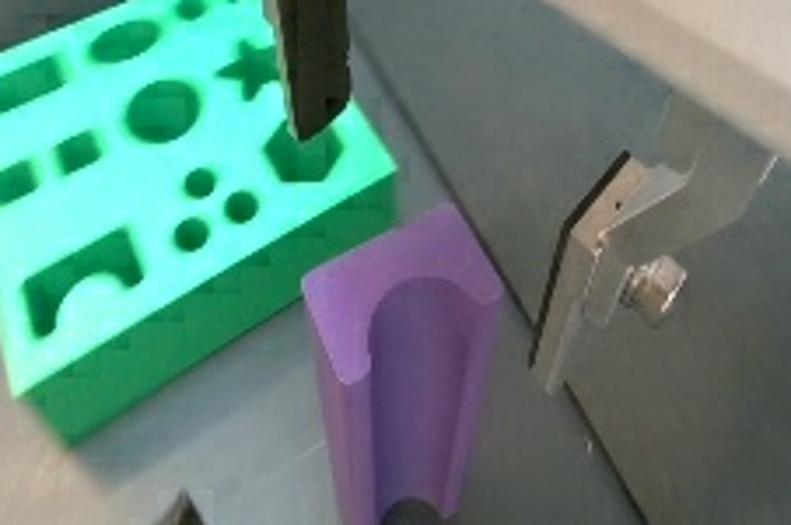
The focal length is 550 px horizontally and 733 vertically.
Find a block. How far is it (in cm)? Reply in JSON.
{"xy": [145, 197], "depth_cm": 33.2}
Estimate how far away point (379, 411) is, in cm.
22.0
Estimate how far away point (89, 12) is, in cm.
48.9
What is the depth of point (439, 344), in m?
0.206
